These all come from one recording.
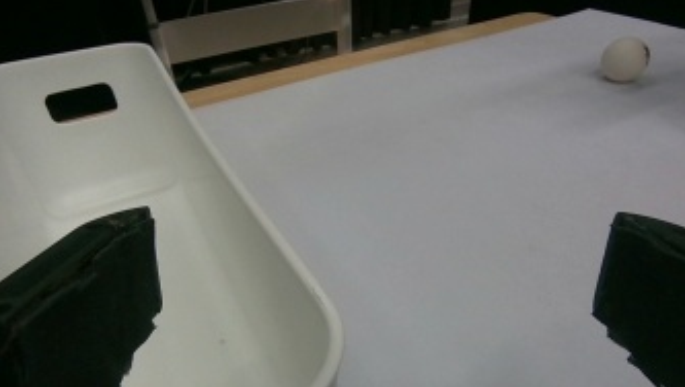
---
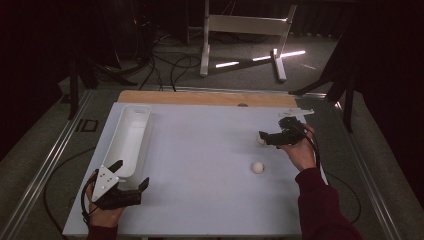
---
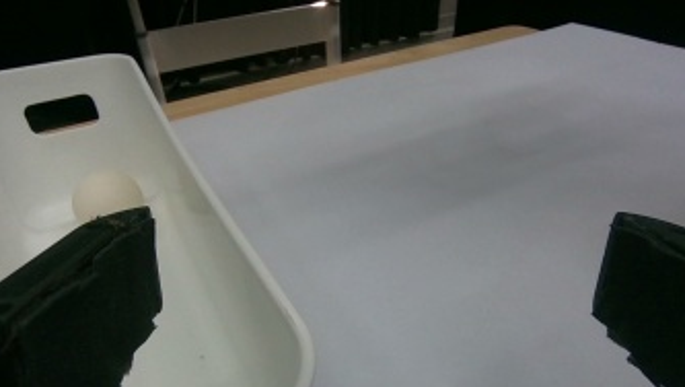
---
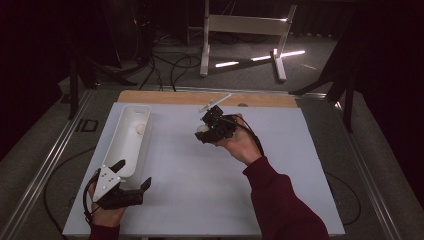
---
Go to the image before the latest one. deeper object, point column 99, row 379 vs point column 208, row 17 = point column 208, row 17
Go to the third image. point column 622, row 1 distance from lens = 102 centimetres
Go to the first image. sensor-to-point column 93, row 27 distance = 154 centimetres
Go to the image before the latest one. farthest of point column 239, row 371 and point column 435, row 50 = point column 435, row 50
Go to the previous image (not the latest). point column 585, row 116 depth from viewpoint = 41 centimetres
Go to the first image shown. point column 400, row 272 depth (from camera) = 24 centimetres
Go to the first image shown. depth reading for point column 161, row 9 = 166 centimetres
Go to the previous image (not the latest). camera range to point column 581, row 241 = 27 centimetres
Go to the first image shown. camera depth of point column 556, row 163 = 33 centimetres
